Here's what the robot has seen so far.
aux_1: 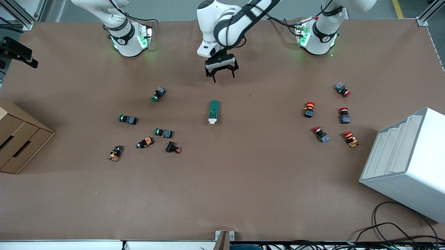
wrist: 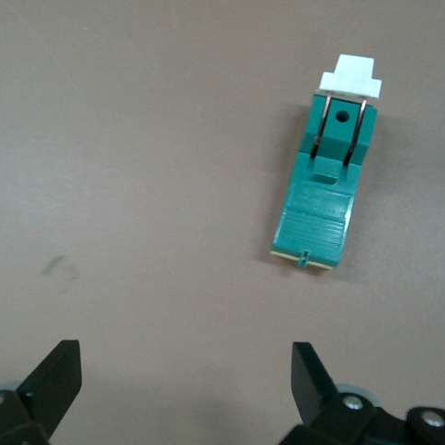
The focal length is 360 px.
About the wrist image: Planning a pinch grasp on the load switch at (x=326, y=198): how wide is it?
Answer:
About 4.3 centimeters, judging by the image.
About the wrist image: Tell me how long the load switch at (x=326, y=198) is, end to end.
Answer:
Probably 14.3 centimeters.
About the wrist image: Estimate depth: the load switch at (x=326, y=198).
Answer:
Close to 23.5 centimeters.
